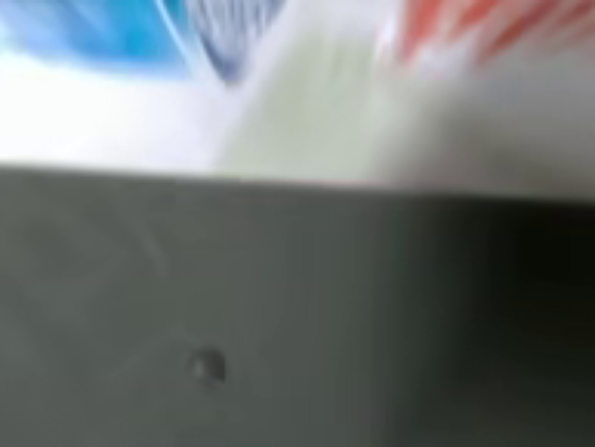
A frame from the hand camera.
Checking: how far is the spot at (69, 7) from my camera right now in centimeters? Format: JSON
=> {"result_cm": 13.3}
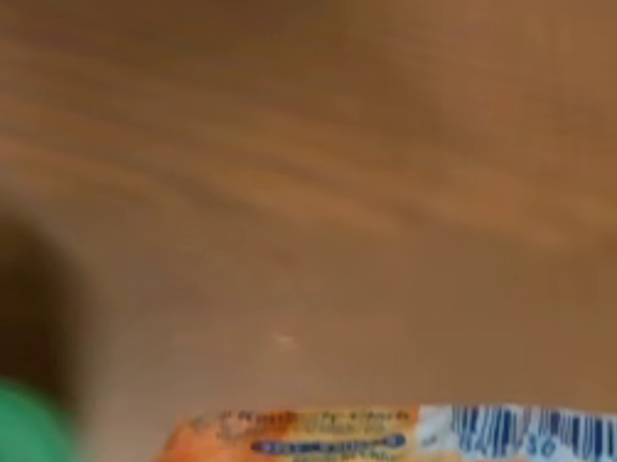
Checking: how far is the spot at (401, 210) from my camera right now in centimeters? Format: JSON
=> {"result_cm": 37.1}
